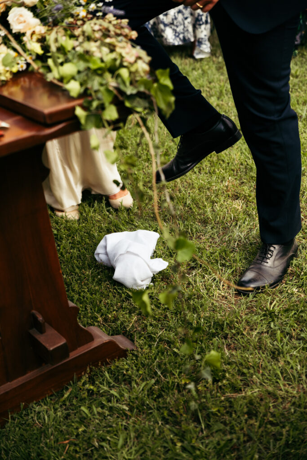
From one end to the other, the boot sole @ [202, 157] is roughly 31 centimetres.
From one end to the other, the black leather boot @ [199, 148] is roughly 30 centimetres.
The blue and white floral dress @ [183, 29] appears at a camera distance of 365 centimetres.
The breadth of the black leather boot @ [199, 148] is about 9 centimetres.
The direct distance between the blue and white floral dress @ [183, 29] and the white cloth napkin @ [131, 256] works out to 206 centimetres.
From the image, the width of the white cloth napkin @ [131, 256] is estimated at 19 centimetres.
